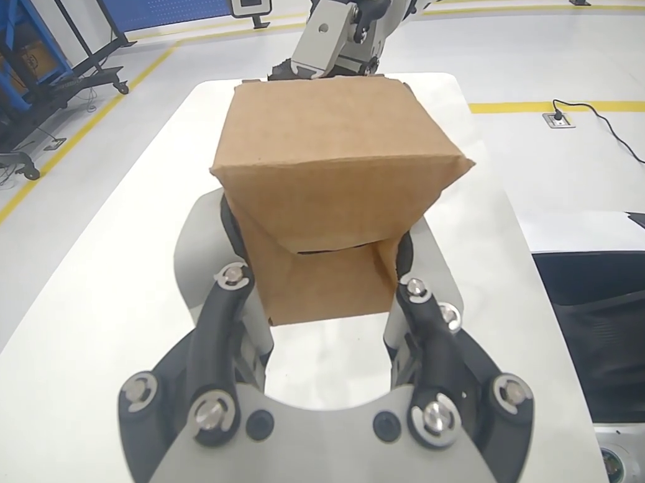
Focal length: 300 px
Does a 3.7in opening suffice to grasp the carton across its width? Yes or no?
yes
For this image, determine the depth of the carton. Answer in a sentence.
Measured from the camera, the carton is 3.5in away.
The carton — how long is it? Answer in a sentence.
At full length, the carton measures close to 4.1in.
